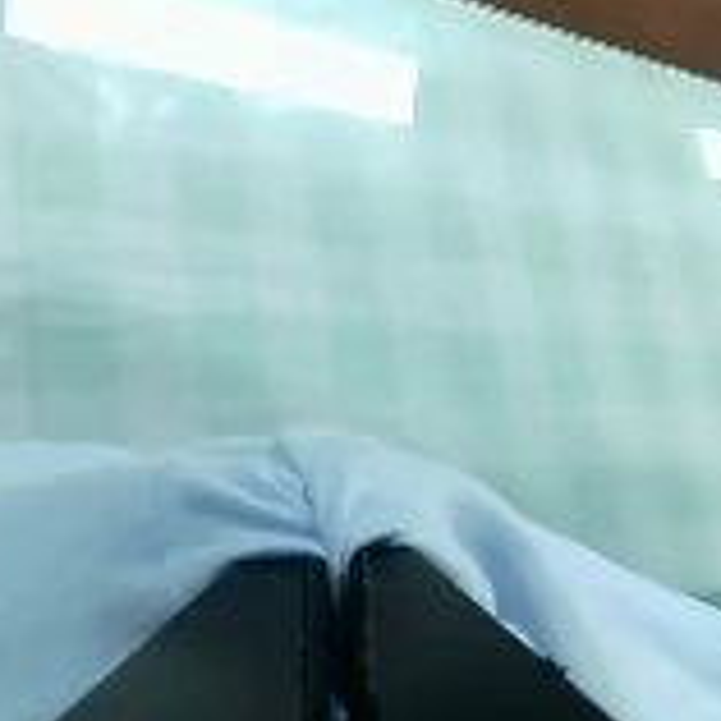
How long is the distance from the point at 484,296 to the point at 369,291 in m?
0.082

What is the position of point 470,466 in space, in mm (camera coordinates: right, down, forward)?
(57, 55, 570)

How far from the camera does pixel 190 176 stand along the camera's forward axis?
516mm

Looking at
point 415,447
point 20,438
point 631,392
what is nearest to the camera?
point 20,438

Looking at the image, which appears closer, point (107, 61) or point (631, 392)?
point (107, 61)

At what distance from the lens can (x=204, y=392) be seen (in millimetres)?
483

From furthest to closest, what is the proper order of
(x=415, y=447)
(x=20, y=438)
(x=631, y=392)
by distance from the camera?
(x=631, y=392)
(x=415, y=447)
(x=20, y=438)

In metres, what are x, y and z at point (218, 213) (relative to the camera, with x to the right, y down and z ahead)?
(-0.067, -0.069, 0.519)

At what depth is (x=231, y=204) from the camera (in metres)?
0.526

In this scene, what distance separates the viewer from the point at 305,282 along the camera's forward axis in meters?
0.538

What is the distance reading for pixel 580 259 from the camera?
675 millimetres

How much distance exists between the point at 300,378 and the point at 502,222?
0.187 metres

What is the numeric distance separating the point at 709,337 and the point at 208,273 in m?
0.380

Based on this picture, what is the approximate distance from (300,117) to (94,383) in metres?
0.195

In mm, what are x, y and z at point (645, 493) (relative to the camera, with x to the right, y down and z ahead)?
(168, 79, 651)

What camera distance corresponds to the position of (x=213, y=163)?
526mm

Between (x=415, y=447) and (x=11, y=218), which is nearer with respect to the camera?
(x=11, y=218)

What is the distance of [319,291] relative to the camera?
542 mm

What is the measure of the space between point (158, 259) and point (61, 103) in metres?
0.080

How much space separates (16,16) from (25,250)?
0.110m

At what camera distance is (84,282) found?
0.465m

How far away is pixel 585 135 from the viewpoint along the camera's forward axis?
0.715m
